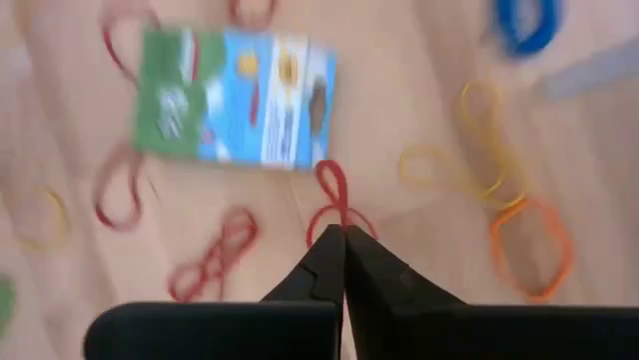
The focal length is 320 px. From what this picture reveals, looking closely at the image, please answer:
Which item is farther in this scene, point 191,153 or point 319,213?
point 319,213

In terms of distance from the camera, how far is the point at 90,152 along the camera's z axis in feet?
0.695

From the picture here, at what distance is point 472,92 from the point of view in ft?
0.689

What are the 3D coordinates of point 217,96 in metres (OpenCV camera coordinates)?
(-0.056, -0.048, 0.182)

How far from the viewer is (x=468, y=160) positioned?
0.210 metres

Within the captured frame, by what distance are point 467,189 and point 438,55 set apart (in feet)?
0.293

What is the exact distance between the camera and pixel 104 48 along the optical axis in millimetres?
211

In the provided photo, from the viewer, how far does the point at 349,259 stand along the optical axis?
0.084 meters

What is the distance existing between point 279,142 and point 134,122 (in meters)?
0.084

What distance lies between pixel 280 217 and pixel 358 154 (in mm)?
66

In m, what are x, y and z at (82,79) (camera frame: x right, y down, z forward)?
(-0.155, -0.067, 0.211)

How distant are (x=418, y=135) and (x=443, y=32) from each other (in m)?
0.069

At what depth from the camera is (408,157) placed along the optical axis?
21.1cm

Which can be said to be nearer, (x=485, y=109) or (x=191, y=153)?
(x=191, y=153)

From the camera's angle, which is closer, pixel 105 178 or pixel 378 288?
pixel 378 288

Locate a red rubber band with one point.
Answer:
(336,205)

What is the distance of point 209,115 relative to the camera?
0.182 m

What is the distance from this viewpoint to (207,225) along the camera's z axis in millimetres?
212
